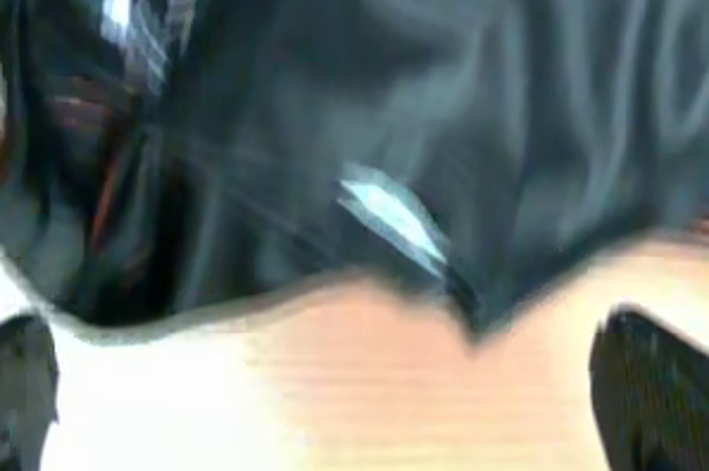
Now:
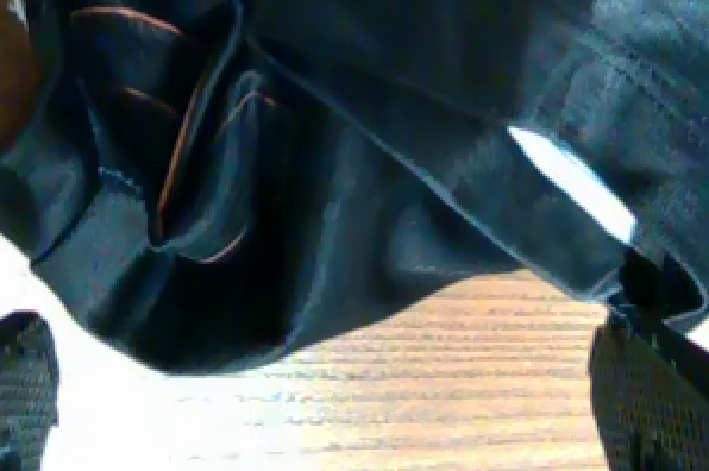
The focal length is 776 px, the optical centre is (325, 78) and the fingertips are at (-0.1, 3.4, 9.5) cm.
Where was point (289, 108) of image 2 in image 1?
[180, 169]
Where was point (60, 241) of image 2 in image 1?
[32, 245]
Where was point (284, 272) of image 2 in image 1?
[173, 273]
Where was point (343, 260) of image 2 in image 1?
[215, 267]
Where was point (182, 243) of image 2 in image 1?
[108, 255]
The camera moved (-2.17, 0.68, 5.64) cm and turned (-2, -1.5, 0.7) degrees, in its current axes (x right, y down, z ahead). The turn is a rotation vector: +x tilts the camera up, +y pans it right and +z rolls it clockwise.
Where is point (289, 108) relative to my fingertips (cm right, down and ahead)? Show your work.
Same point in image 1: (180, 169)
Lens distortion: small
With the camera's turn undone = (180, 169) rotated by (2, 1.5, -0.7) degrees = (202, 143)
Shift in x = 202 − 289 = -87 px
Pixels from centre = 202 − 325 = -123 px
Depth = (focal length × move right − pixels from centre × move ahead) / shift = (776 × (-2.17) − (-123) × 5.64) / (-87) = (-1683.92 − (-693.72)) / (-87) = -990.2 / (-87) = 11.4 cm
Right of the camera = (x − centre x) × depth / focal length = (289 − 325) × 11.4 / 776 = -0.5 cm
Down from the camera = (y − centre y) × depth / focal length = (108 − 78) × 11.4 / 776 = 0.4 cm
From the fingertips = (right, down, depth) − fingertips = (-0.5, 0.4, 11.4) − (-0.1, 3.4, 9.5) = (-0.4, -3.0, 1.9) cm
Is that point where the fingertips would close? no
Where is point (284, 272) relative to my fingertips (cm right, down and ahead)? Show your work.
Same point in image 1: (173, 273)
Lens distortion: small
With the camera's turn undone = (173, 273) rotated by (2, 1.5, -0.7) degrees = (197, 245)
Shift in x = 197 − 284 = -87 px
Pixels from centre = 197 − 325 = -128 px
Depth = (focal length × move right − pixels from centre × move ahead) / shift = (776 × (-2.17) − (-128) × 5.64) / (-87) = (-1683.92 − (-721.92)) / (-87) = -962 / (-87) = 11.1 cm
Right of the camera = (x − centre x) × depth / focal length = (284 − 325) × 11.1 / 776 = -0.6 cm
Down from the camera = (y − centre y) × depth / focal length = (272 − 78) × 11.1 / 776 = 2.8 cm
From the fingertips = (right, down, depth) − fingertips = (-0.6, 2.8, 11.1) − (-0.1, 3.4, 9.5) = (-0.5, -0.6, 1.6) cm
Is that point where the fingertips would close? no
